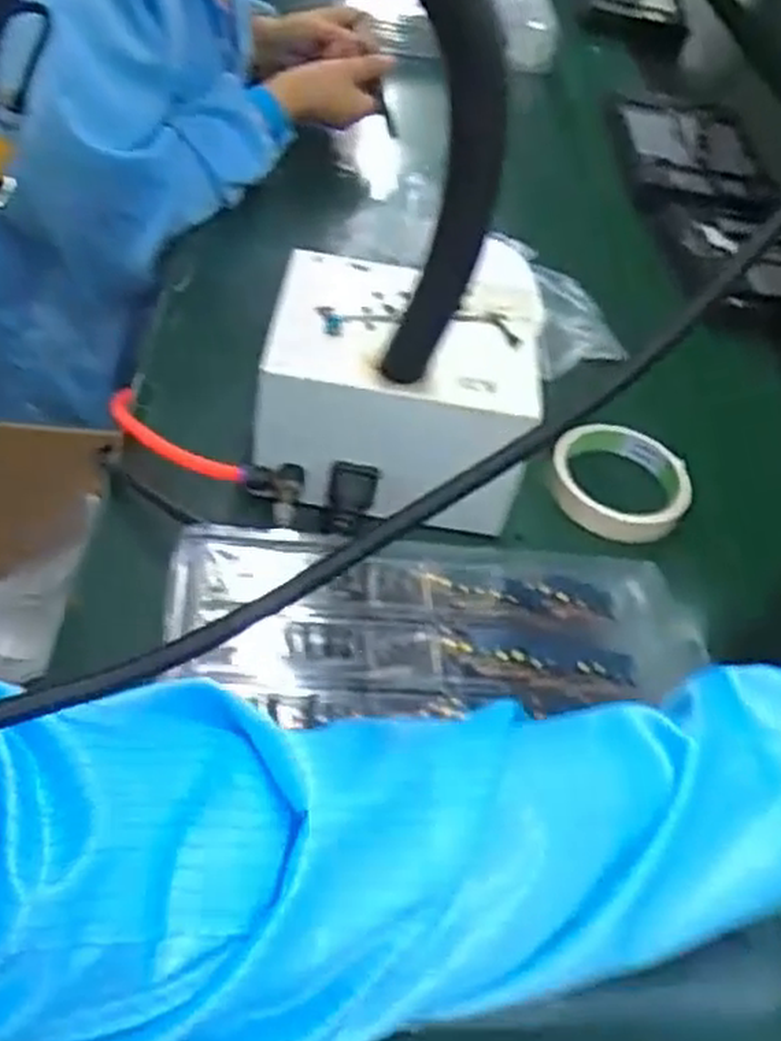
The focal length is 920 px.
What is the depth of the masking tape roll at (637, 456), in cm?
61.6
